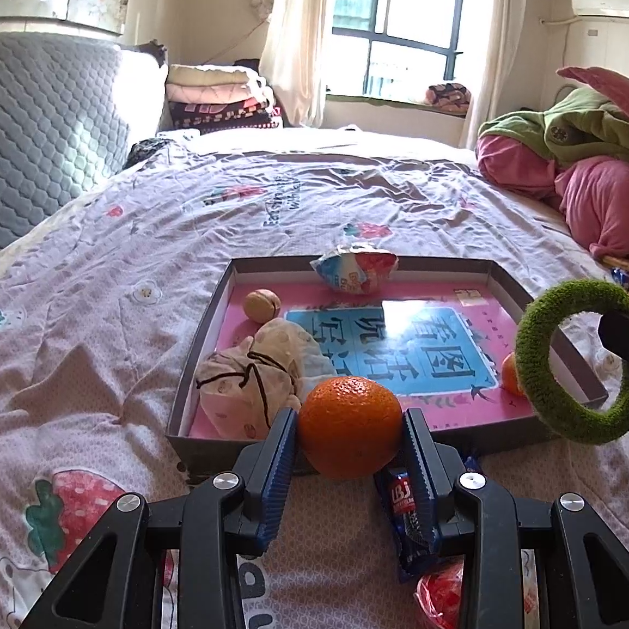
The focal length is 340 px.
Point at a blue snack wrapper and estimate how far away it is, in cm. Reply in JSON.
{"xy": [408, 523], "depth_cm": 14.3}
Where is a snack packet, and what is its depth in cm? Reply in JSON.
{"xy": [356, 270], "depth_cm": 30.5}
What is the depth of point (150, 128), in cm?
107.0
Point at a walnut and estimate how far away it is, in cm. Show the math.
Position in the image: (262, 304)
Edges: (245, 314), (278, 297)
Size in pixels = sqrt((278 - 245)**2 + (314 - 297)**2) = 37 px
Physical size ~ 3.3 cm
Distance from the camera = focal length * physical size / size in pixels = 340 * 3.3 / 37 = 30.3 cm
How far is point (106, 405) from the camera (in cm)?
20.6
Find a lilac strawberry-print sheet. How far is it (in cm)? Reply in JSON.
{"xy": [86, 294], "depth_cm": 28.2}
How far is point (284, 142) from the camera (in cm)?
103.6
